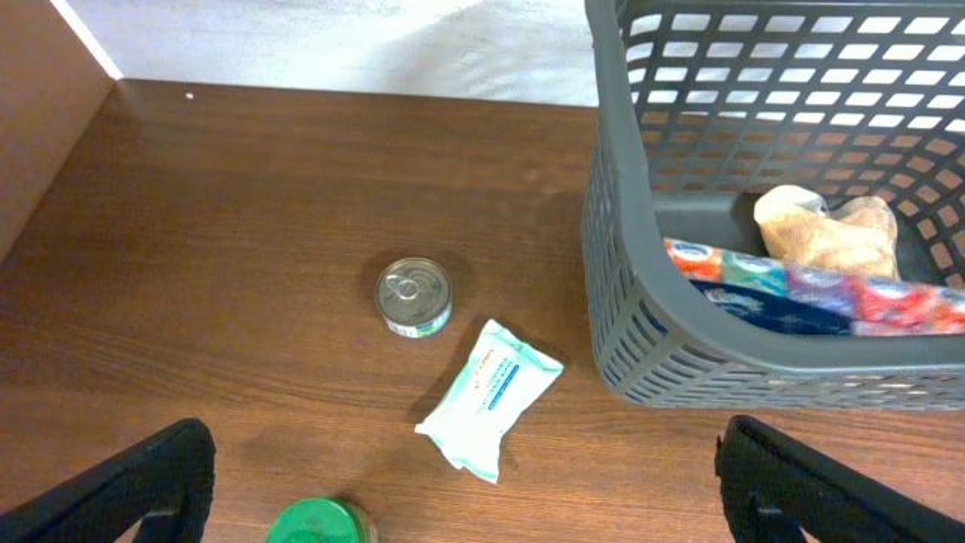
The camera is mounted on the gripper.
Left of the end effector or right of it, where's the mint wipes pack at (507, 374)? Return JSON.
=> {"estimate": "right"}
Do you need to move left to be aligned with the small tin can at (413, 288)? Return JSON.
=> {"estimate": true}
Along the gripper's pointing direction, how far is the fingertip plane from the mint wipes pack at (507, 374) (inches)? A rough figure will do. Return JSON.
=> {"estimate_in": 11}
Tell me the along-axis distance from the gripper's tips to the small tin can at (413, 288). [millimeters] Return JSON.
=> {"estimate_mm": 357}
